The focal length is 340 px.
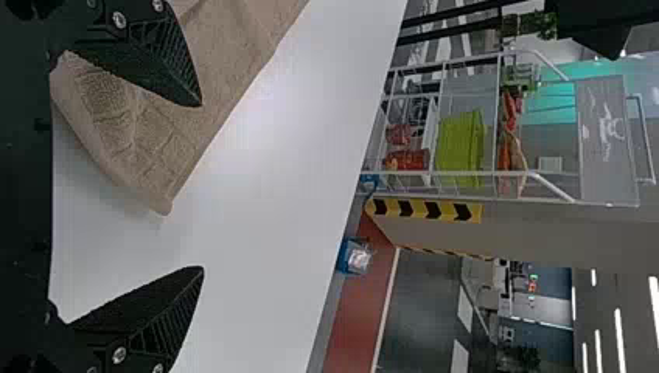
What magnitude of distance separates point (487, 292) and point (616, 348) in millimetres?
2407

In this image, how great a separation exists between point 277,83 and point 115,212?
230 mm

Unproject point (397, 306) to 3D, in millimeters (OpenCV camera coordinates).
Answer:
(611, 1193, 3293)

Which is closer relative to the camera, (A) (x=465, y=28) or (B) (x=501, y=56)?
(B) (x=501, y=56)

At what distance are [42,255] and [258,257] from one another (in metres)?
0.290

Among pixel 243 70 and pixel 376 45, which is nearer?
pixel 243 70

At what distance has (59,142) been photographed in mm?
225

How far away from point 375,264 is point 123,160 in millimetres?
2710

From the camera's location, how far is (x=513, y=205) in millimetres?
2043

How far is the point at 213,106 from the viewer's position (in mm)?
308

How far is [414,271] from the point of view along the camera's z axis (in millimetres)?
3722

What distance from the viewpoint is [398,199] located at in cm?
236.8

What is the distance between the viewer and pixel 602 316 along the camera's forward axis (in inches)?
294.63

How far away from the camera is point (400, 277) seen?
3.341 metres

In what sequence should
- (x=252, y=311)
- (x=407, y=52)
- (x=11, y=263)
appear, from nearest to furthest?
(x=11, y=263)
(x=252, y=311)
(x=407, y=52)

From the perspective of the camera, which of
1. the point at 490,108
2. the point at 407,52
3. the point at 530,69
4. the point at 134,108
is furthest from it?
the point at 407,52

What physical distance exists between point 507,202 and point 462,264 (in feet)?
15.115

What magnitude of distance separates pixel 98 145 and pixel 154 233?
0.086 metres

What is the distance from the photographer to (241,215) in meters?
0.361

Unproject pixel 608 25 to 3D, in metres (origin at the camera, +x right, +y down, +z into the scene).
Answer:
(1.368, -0.797, 1.672)

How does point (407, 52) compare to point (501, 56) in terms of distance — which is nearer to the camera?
point (501, 56)

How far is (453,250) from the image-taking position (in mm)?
2732

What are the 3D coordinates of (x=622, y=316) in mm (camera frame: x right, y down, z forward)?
(5356, 2443, 6229)
